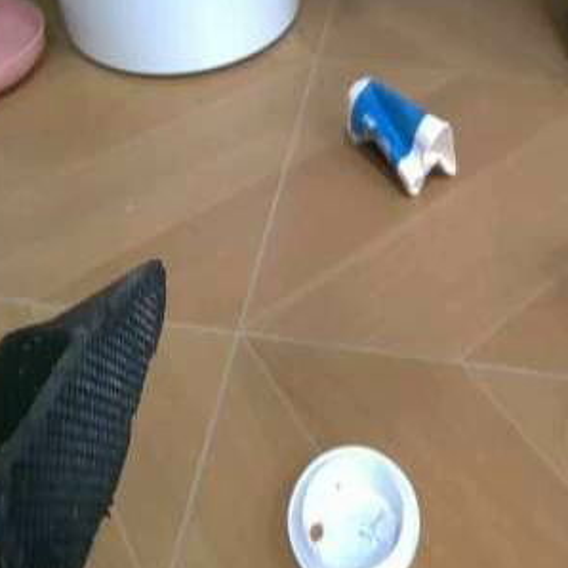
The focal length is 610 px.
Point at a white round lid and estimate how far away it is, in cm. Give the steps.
Pixel: (355, 513)
Opposite edges: (288, 524), (420, 524)
Size in the image = 420 - 288 = 132 px
True size ~ 9.6 cm
Distance from the camera = focal length * true size / size in the image = 610 * 9.6 / 132 = 44.4 cm
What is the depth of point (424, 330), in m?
0.575
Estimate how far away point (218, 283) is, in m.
0.605
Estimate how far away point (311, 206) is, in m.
0.675
